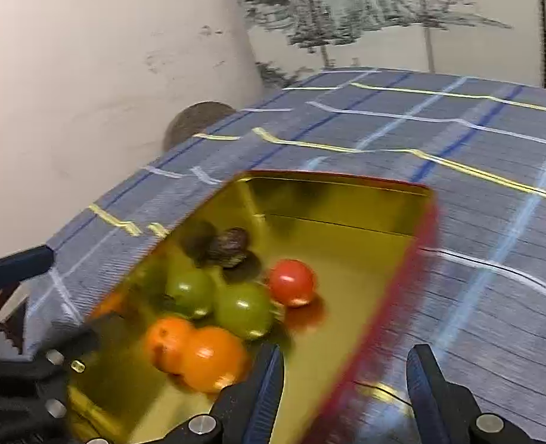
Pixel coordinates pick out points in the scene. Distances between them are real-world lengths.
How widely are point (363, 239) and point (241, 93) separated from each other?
5.868 feet

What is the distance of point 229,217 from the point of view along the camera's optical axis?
0.32 metres

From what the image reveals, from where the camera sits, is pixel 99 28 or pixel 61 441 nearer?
pixel 61 441

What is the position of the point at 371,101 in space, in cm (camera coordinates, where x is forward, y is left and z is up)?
(52.5, -14.4, 18.7)

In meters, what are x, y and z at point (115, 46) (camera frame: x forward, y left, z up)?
(1.434, 0.751, 0.803)

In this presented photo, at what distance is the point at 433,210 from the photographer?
0.21 metres

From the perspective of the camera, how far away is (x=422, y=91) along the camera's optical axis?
1.688ft

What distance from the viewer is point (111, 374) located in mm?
238

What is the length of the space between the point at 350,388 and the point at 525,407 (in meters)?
0.09

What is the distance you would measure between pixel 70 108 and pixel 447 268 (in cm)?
165.9

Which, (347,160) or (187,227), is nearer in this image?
(187,227)

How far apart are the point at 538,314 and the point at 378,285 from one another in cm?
10.6

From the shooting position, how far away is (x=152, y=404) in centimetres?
21.1

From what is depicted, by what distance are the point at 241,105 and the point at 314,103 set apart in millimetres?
1424

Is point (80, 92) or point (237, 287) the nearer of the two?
point (237, 287)

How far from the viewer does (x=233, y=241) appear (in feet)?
0.94

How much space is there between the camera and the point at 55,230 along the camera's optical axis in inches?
59.21

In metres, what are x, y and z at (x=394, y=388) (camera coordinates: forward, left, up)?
(0.168, -0.061, -0.086)

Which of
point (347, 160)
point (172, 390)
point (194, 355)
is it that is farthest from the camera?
point (347, 160)

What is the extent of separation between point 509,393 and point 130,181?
57.3 cm

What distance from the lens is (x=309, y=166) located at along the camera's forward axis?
1.211ft

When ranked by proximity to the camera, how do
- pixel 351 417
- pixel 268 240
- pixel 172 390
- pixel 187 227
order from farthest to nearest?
pixel 268 240 → pixel 187 227 → pixel 172 390 → pixel 351 417

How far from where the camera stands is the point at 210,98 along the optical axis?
5.942ft
